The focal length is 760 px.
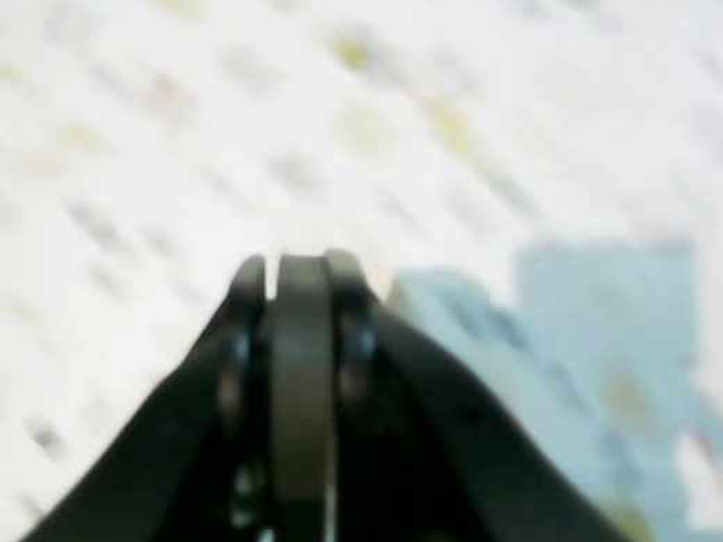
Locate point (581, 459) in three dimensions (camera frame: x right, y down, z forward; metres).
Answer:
(0.058, 0.050, 0.203)

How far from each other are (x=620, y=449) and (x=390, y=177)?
0.321 feet

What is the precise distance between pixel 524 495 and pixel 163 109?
191mm

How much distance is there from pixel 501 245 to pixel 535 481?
14.9 centimetres

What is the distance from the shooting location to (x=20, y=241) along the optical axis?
0.738 feet

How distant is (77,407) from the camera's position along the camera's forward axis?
0.214m

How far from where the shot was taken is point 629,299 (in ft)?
0.695

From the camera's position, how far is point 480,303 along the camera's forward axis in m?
0.214

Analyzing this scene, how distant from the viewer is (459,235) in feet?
0.719

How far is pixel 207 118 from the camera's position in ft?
0.756

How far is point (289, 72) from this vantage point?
0.232 metres

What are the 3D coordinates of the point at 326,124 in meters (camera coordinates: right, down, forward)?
(-0.011, -0.043, 0.229)

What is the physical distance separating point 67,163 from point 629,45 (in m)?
0.168

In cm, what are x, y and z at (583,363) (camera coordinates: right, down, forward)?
(5.9, 2.5, 20.9)

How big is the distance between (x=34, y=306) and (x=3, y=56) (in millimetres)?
81

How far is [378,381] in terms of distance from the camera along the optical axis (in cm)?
9.2

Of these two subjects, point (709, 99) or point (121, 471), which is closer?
point (121, 471)

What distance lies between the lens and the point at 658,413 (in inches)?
8.06

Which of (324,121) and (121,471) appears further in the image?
(324,121)

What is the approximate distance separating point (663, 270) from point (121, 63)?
0.558 feet
